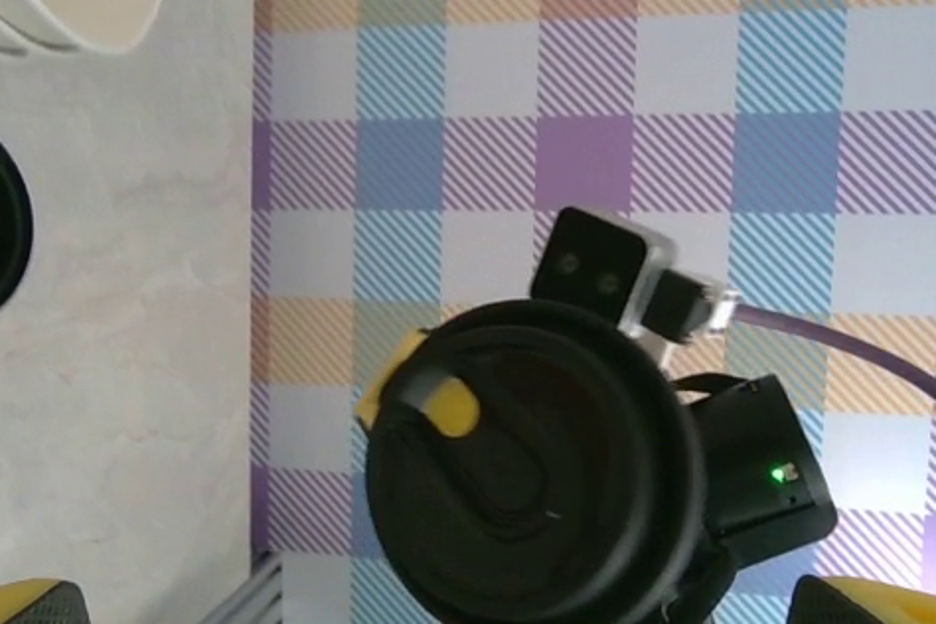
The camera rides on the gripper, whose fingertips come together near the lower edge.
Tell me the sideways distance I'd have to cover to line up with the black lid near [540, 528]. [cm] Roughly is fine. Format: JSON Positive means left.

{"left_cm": -3}

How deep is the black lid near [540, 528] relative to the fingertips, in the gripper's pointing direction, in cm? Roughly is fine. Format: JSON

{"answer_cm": 9}

